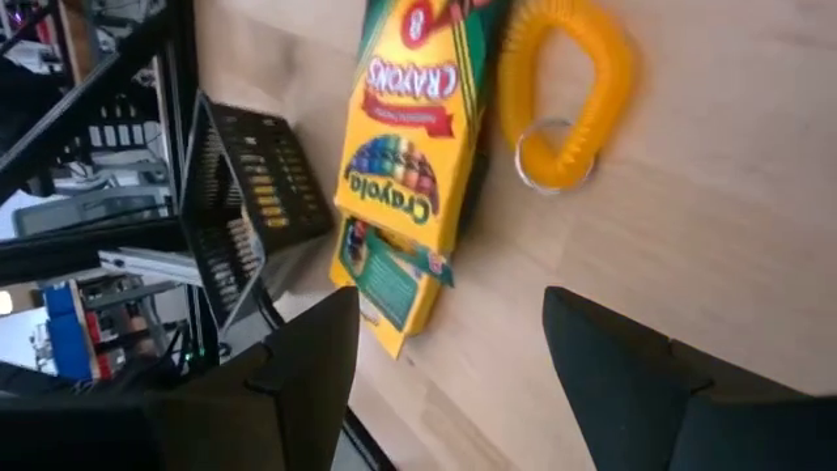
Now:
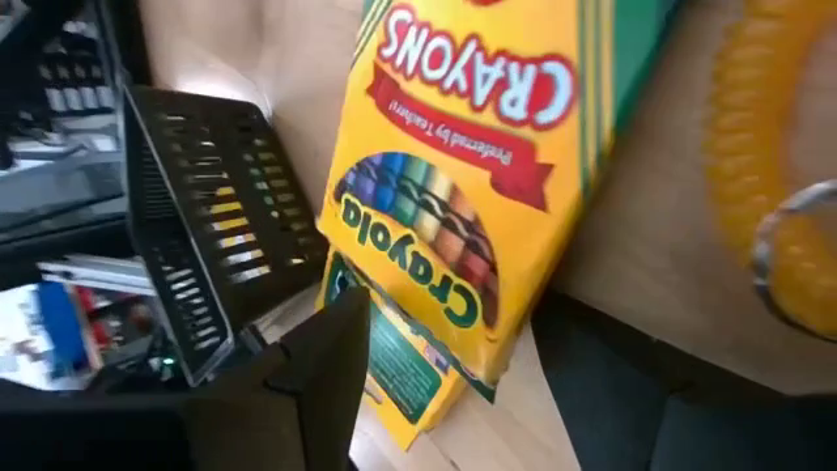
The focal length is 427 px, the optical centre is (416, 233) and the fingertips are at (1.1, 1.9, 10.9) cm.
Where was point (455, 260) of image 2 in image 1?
[415, 185]
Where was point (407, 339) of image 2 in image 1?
[395, 263]
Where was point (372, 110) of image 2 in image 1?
[364, 116]
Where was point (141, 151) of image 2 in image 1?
[202, 151]
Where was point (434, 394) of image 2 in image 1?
[414, 298]
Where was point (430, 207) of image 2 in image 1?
[399, 160]
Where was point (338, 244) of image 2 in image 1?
[348, 206]
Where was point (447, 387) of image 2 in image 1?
[422, 288]
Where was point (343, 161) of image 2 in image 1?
[349, 152]
